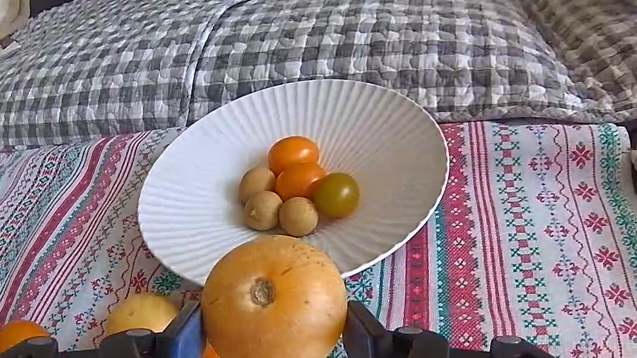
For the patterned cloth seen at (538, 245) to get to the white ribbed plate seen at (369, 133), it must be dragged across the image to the left.
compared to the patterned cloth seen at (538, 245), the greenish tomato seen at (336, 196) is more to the left in this shot.
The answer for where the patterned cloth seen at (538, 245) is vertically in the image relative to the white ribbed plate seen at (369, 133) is down.
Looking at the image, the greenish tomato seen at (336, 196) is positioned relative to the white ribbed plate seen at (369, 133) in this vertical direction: down.
